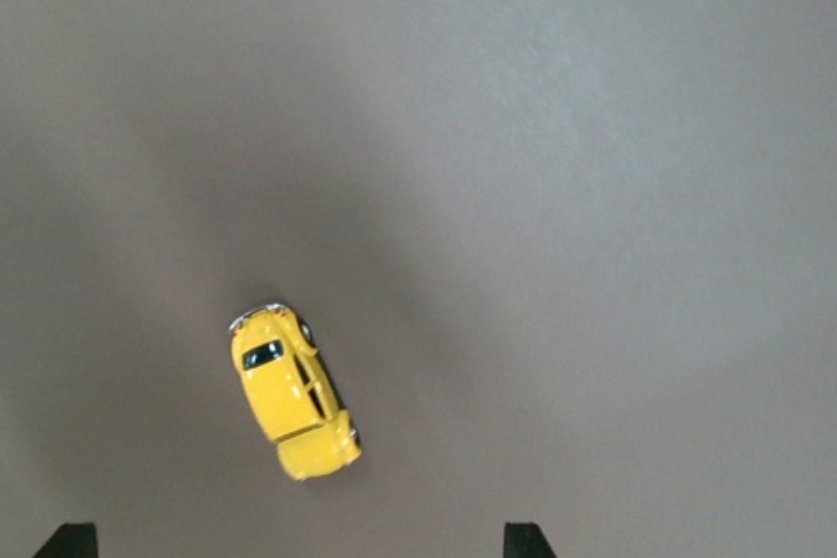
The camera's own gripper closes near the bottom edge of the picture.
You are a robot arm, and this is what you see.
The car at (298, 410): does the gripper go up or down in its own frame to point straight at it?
down
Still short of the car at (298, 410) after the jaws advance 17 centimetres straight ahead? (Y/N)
Y
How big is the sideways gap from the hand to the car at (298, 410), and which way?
1.6 centimetres to the left
